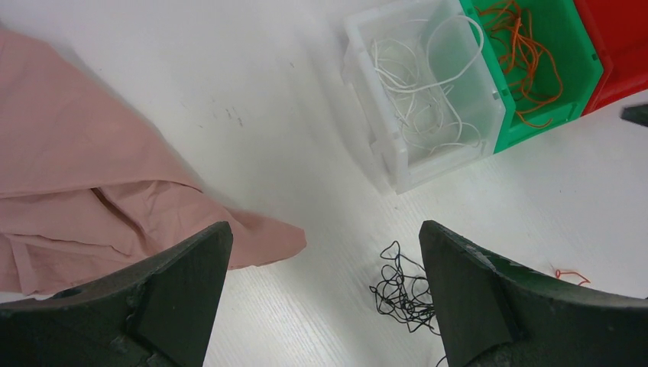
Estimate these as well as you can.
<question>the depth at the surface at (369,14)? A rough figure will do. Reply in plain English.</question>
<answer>32 centimeters or so.</answer>
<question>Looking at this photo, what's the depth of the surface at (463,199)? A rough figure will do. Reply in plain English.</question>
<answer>That's 39 centimeters.</answer>
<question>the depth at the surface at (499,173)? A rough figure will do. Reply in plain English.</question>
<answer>Roughly 40 centimeters from the viewpoint.</answer>
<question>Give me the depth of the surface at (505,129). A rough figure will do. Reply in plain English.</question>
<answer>It's 34 centimeters away.</answer>
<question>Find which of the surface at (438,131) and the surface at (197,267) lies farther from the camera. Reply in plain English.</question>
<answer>The surface at (438,131) is deeper.</answer>
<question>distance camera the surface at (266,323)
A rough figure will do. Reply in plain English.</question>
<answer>36 centimeters, roughly.</answer>
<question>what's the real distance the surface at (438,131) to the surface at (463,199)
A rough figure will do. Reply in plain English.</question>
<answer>Best guess: 9 centimeters.</answer>
